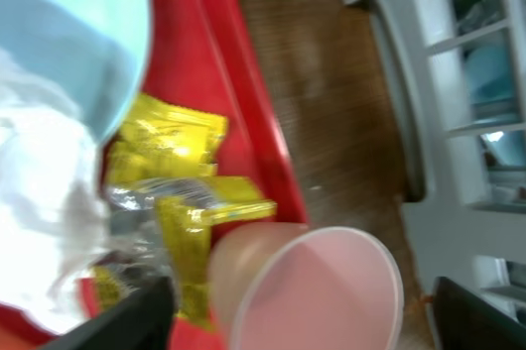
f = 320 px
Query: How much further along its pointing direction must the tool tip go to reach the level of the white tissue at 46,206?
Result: Approximately 1.0 in.
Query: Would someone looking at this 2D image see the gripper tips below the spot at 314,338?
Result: No.
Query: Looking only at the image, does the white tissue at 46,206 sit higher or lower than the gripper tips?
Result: Higher.
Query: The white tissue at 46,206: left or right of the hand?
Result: Left.
